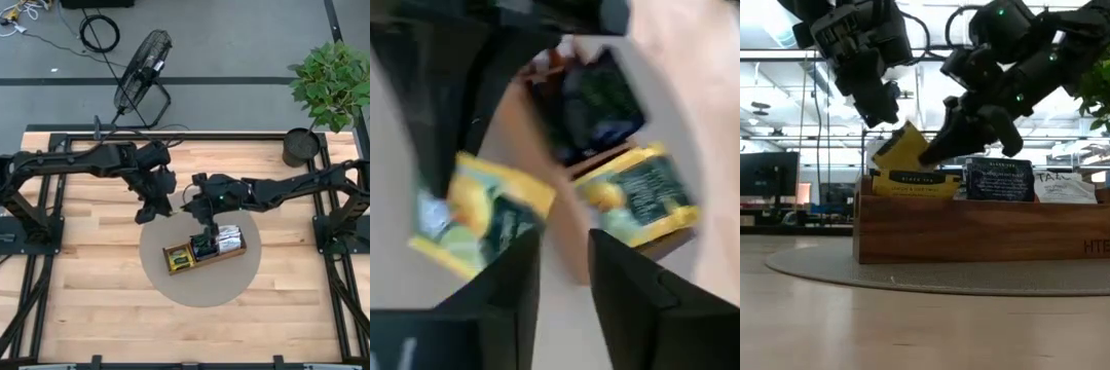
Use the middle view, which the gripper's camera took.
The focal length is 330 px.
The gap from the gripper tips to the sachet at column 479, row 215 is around 5 cm.
